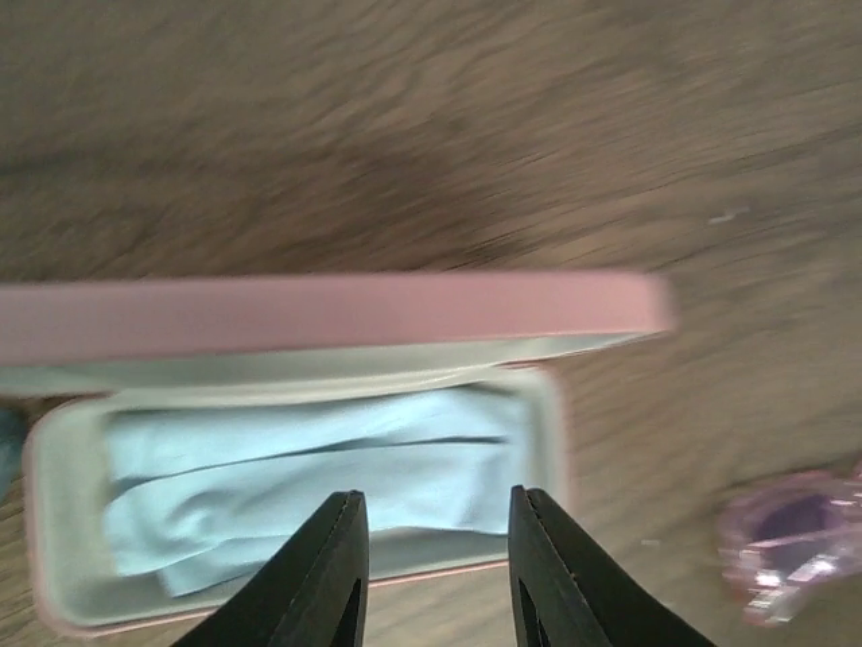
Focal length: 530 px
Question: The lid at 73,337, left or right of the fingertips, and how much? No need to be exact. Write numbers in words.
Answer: Left by six centimetres

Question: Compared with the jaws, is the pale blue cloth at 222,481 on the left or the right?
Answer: Left

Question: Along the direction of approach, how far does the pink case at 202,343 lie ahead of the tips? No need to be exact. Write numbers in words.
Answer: One centimetre

